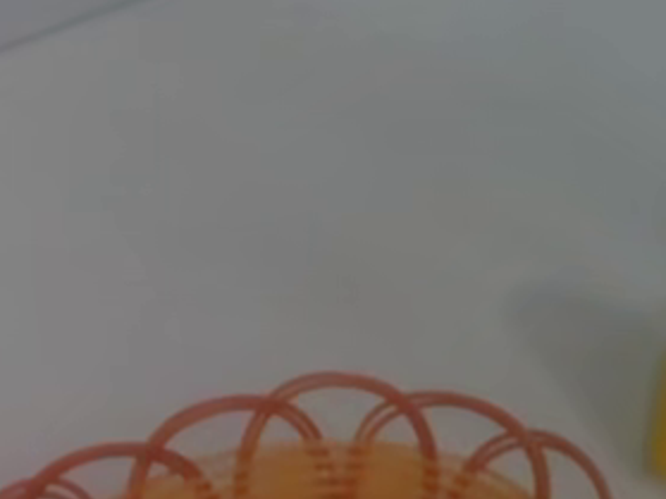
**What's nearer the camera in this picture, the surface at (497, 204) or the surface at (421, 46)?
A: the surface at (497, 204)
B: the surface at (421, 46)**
A

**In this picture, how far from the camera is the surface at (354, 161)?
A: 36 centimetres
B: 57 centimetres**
B

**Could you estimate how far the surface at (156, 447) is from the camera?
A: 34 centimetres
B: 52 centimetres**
A

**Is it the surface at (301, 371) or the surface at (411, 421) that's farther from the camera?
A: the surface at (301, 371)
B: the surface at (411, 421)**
A

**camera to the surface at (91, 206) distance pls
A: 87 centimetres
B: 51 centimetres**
B

